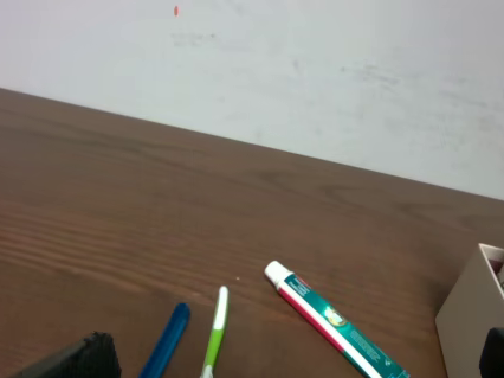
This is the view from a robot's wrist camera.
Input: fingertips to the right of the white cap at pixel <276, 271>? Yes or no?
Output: Yes
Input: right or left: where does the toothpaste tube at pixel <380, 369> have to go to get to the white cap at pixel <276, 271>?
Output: Left
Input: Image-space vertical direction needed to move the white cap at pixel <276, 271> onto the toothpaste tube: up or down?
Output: Down
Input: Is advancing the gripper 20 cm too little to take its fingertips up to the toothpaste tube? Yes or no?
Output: No
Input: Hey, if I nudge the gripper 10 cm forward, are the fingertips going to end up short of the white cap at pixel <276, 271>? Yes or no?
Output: Yes
